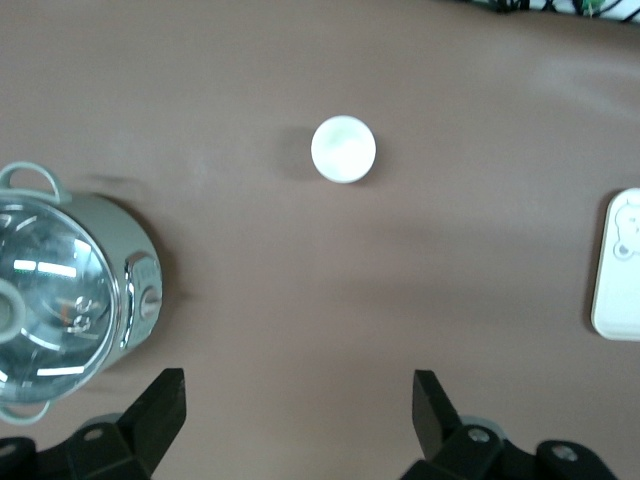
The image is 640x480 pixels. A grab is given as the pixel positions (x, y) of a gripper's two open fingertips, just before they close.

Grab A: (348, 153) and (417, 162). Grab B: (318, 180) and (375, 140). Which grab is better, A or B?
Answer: B

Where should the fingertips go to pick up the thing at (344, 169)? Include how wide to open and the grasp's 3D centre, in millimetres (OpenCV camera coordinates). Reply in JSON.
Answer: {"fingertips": [[310, 136], [372, 168]], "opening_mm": 90, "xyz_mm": [24, -118, 498]}

